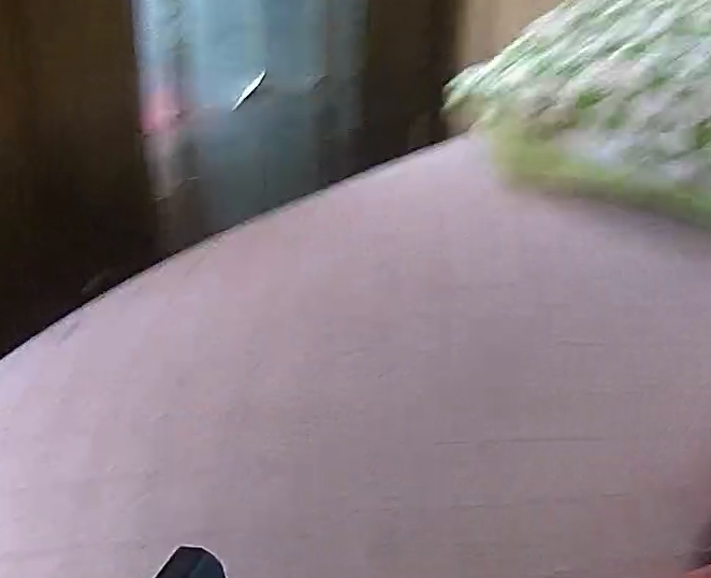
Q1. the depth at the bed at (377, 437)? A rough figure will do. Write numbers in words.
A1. thirty centimetres

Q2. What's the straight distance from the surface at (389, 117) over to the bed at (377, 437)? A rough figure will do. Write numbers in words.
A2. eighty-six centimetres

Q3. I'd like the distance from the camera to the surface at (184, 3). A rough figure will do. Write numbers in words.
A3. seventy-six centimetres

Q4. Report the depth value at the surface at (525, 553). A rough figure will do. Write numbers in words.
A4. twenty-four centimetres

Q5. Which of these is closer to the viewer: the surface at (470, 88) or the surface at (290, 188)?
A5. the surface at (470, 88)

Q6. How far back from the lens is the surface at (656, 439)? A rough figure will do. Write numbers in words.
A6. twenty-nine centimetres

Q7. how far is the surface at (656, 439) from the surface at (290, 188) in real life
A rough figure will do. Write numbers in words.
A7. seventy-eight centimetres

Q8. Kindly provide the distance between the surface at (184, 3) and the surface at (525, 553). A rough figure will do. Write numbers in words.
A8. seventy-five centimetres

